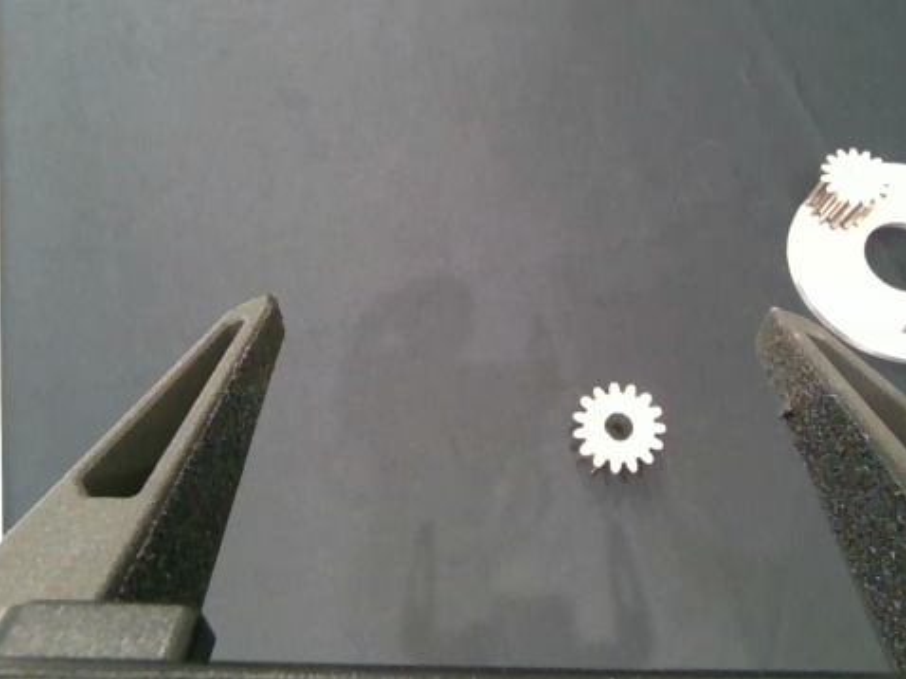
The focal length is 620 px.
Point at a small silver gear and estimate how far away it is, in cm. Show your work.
Position in the image: (851, 188)
Edge pixels: (823, 165), (871, 210)
Apparent span = sqrt((871 - 823)^2 + (210 - 165)^2) = 66 px
Actual span: about 4.1 cm
Depth = focal length * actual span / apparent span = 620 * 4.1 / 66 = 38.5 cm
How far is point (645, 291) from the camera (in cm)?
40.2
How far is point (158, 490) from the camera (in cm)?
7.6
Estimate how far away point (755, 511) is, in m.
0.349
